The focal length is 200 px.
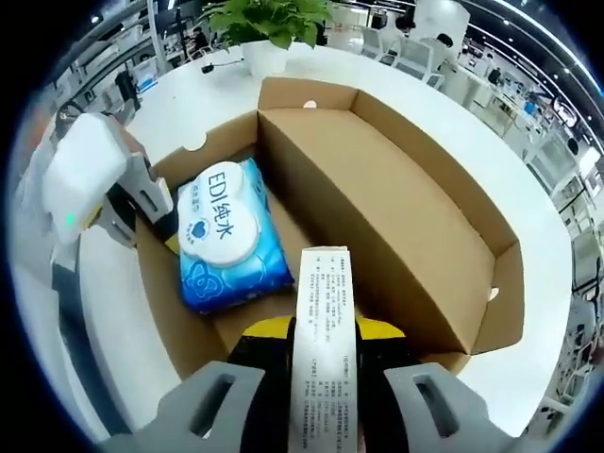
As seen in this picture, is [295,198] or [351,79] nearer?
[295,198]

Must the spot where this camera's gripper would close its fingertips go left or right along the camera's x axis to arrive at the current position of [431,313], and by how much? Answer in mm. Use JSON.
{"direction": "right", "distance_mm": 62}

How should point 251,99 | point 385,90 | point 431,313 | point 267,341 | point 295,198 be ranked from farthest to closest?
point 385,90 > point 251,99 > point 295,198 > point 431,313 > point 267,341

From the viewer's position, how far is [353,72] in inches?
19.57

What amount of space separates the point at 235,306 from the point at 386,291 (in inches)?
5.50

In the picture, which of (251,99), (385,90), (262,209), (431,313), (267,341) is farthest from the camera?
(385,90)

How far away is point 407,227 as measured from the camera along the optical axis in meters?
0.131

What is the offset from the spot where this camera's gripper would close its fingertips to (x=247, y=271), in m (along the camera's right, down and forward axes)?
(-0.063, -0.024, 0.018)

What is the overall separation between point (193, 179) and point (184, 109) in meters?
0.382

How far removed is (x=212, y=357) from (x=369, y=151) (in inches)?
9.49

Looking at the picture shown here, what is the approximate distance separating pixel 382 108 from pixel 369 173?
14.3 centimetres

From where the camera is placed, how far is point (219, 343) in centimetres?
15.1

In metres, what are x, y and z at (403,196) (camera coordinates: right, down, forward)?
(0.074, -0.028, 0.155)

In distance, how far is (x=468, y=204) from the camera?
0.179 m

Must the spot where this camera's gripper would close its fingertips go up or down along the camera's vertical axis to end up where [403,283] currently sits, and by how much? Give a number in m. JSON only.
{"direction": "up", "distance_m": 0.021}

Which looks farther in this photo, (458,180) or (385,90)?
(385,90)

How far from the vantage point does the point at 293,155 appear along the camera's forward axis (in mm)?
166

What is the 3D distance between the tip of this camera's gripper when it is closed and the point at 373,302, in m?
0.052

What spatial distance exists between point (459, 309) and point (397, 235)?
69 millimetres

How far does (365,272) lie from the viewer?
152mm

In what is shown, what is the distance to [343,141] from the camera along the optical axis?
0.184 m

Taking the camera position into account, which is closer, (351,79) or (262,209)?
(262,209)

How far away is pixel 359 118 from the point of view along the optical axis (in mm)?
252

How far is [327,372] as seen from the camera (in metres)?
0.064

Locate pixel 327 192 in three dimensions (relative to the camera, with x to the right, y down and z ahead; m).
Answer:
(0.009, -0.028, 0.148)

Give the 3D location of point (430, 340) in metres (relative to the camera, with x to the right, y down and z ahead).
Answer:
(0.083, 0.079, 0.109)

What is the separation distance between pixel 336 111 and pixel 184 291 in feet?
0.909
